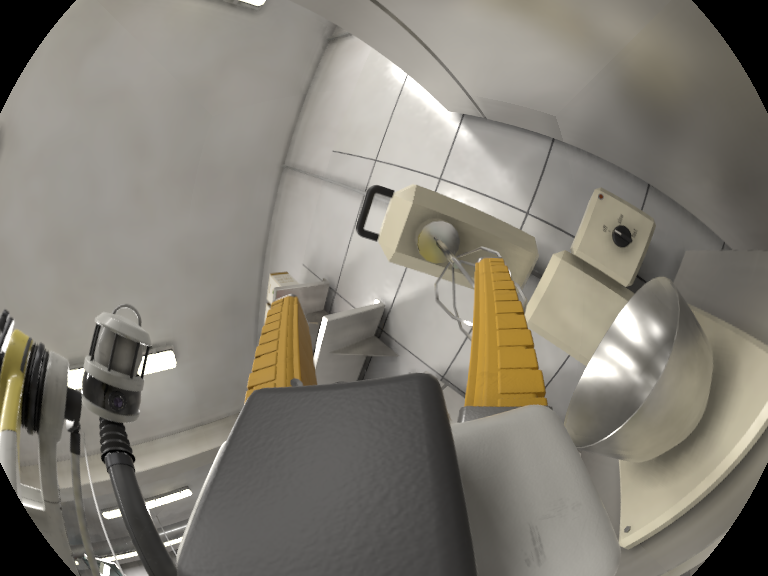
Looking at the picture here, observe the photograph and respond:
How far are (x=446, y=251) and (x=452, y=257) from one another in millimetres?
131

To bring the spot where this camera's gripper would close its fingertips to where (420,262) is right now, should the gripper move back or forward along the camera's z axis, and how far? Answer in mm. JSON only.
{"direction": "forward", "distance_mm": 336}

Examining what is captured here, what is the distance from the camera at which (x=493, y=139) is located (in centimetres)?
61.9

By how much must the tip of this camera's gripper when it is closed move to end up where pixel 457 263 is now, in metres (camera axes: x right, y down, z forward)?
(0.067, -0.028, 0.065)

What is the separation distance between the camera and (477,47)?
27.2 centimetres

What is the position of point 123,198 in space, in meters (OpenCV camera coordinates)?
(-1.275, -0.438, 0.714)

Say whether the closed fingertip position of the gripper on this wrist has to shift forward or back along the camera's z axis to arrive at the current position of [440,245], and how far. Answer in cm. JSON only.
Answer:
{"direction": "forward", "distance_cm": 24.5}

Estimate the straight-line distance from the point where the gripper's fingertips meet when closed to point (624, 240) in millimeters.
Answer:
417

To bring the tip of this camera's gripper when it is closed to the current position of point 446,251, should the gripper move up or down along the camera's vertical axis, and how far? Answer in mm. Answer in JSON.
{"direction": "up", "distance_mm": 60}

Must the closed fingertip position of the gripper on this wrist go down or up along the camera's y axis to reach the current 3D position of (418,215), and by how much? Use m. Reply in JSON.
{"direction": "up", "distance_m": 0.140}

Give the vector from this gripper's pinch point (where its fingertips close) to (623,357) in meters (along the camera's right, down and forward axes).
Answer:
(0.402, 0.113, 0.112)

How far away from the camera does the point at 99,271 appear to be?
0.728 metres

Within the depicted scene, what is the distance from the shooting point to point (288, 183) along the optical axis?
132.1cm

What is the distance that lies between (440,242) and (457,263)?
0.657ft

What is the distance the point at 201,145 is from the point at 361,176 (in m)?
0.885

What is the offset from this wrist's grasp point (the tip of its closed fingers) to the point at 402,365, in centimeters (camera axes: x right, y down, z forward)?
(6.8, 29.3, 77.3)

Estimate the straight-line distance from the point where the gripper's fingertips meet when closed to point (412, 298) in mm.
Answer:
717

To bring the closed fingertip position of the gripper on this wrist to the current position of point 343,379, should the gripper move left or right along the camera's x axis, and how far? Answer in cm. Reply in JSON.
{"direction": "left", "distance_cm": 17.2}

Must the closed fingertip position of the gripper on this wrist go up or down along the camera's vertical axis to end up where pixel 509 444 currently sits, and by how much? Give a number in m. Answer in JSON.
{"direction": "down", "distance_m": 0.025}
